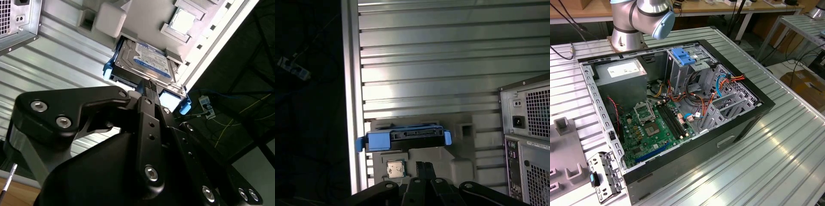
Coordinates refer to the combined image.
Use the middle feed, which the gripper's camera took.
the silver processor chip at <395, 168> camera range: 344 millimetres
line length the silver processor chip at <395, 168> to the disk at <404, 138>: 159 millimetres
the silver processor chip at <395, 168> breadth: 38 millimetres
